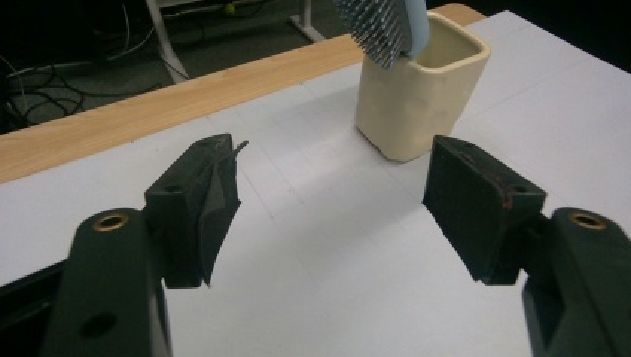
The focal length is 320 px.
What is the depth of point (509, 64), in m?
0.44
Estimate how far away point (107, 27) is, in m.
1.55
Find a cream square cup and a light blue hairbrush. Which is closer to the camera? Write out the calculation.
Cream square cup: pixel (418, 91), depth: about 24.8 cm
Light blue hairbrush: pixel (387, 27), depth: about 21.2 cm
Compare the depths: 21.2 < 24.8
Closer: light blue hairbrush
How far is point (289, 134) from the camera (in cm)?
34.2
